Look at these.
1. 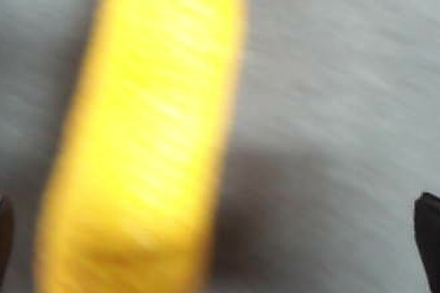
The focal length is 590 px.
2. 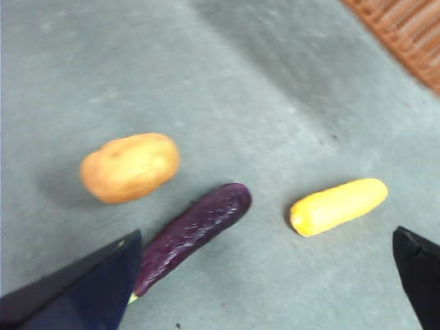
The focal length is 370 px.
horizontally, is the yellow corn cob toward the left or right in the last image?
right

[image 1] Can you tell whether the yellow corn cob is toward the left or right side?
left

